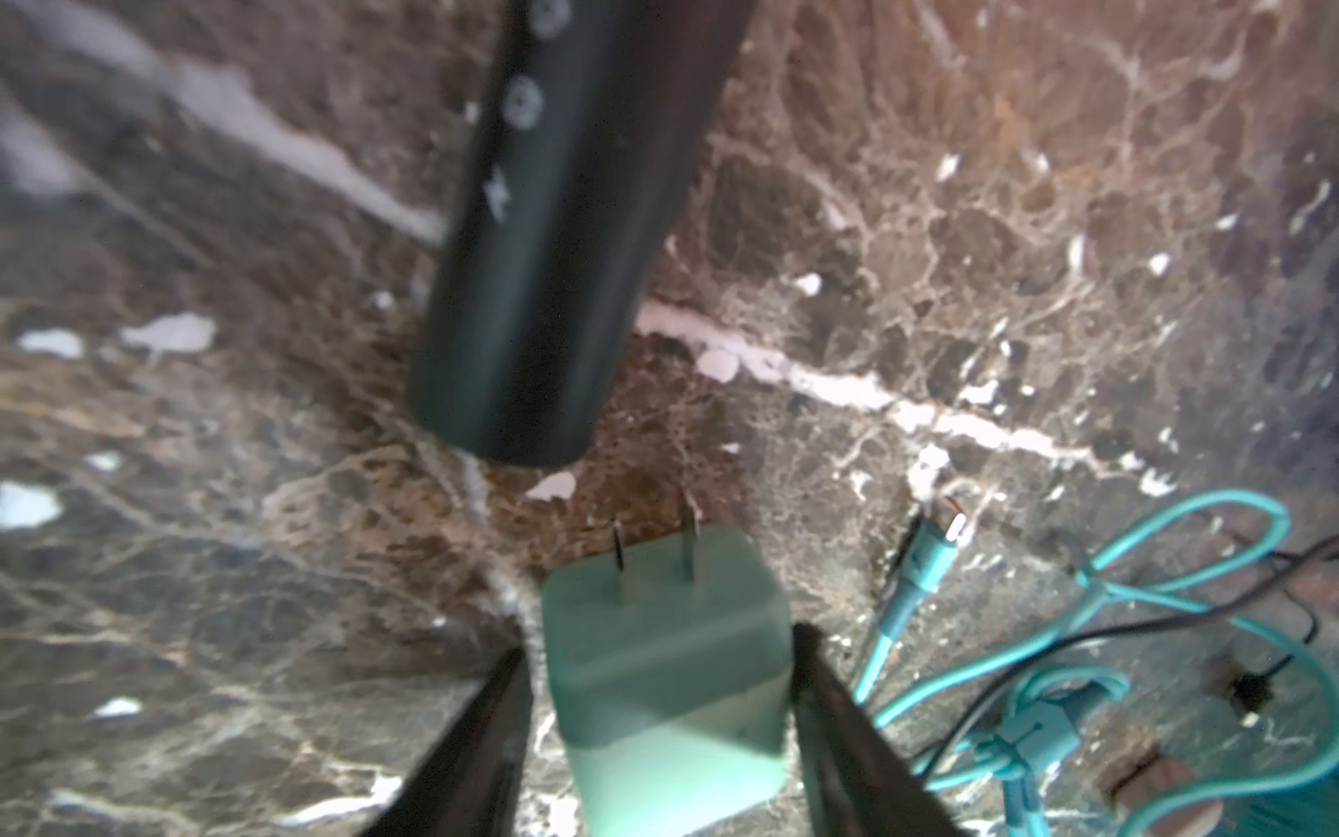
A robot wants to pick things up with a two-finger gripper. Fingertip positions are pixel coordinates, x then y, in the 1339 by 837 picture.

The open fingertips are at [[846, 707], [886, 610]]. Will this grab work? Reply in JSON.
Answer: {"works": false, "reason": "finger_hits_object"}

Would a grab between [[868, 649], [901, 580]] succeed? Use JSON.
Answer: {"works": false, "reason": "slips"}

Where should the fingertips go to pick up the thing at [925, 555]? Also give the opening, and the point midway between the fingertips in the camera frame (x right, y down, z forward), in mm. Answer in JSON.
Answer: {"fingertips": [[846, 589], [935, 596]], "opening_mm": 34, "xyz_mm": [63, 46, 124]}

